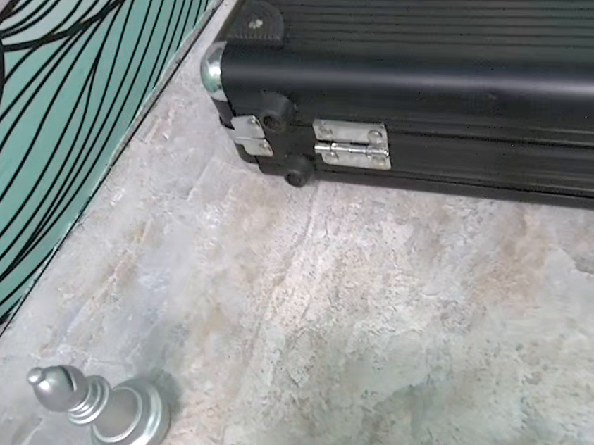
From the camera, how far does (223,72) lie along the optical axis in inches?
8.37

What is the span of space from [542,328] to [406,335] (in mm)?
53

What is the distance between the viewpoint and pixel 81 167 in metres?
0.34

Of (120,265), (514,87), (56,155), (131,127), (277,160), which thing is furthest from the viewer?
(131,127)

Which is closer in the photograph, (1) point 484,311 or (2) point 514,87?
(2) point 514,87

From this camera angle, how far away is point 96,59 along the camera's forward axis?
0.35m

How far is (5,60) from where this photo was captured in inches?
12.17

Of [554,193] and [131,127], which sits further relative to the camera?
[131,127]

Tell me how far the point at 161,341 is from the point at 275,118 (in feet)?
0.36

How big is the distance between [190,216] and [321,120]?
10.0 centimetres

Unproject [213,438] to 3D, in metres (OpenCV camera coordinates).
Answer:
(-0.033, 0.082, 0.191)

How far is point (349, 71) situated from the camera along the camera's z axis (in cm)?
18.9

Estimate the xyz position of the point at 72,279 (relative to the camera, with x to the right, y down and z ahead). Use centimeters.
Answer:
(-11.6, 3.0, 26.8)

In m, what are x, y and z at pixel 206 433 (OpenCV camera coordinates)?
(-0.036, 0.081, 0.193)

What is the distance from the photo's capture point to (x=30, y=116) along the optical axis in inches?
12.63

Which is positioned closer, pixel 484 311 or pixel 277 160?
pixel 484 311

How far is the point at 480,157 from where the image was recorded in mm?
184

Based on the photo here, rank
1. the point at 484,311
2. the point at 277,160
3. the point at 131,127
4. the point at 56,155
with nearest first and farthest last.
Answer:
the point at 484,311 < the point at 277,160 < the point at 56,155 < the point at 131,127

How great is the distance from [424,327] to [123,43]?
300 mm

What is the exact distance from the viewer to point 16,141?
31.4 cm

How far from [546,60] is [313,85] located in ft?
0.29

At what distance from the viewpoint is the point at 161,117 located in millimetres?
325

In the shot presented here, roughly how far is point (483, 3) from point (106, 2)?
0.893 feet
